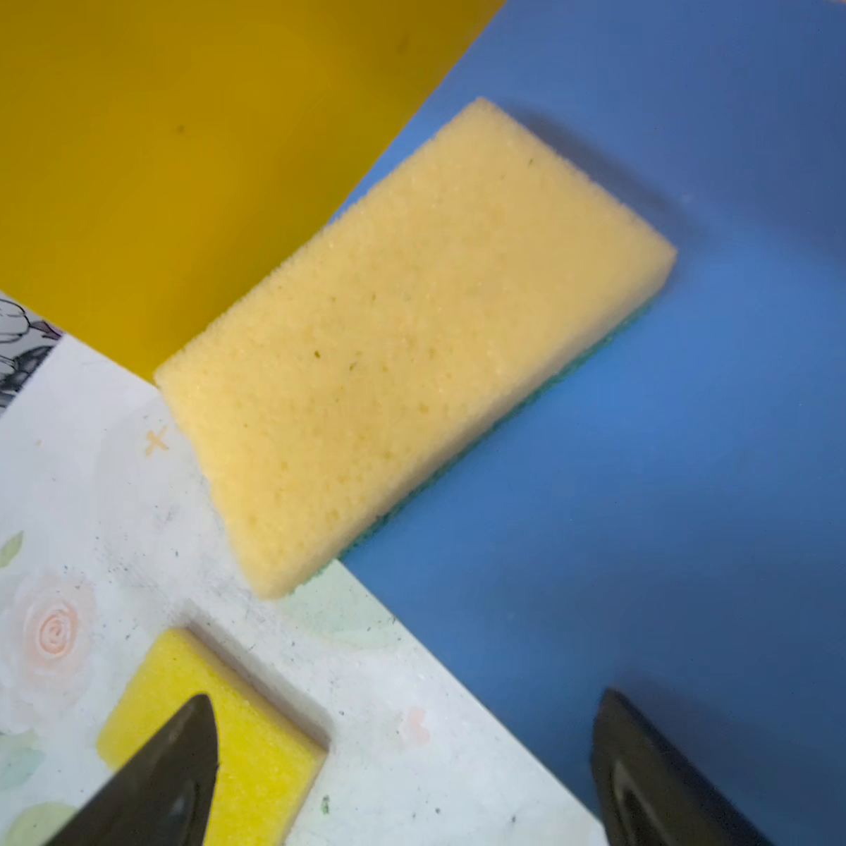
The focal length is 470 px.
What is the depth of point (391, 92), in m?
0.151
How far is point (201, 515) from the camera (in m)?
0.309
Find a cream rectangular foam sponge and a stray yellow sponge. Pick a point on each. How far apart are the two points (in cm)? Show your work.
Cream rectangular foam sponge: at (484, 266), depth: about 11.5 cm
Stray yellow sponge: at (268, 756), depth: about 23.5 cm
Gap across the image: about 20.3 cm
Depth gap = 23.5 - 11.5 = 12.0 cm
Distance = sqrt(gap across the image^2 + depth gap^2) = sqrt(20.3^2 + 12.0^2) = 23.6 cm
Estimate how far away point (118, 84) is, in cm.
9.8
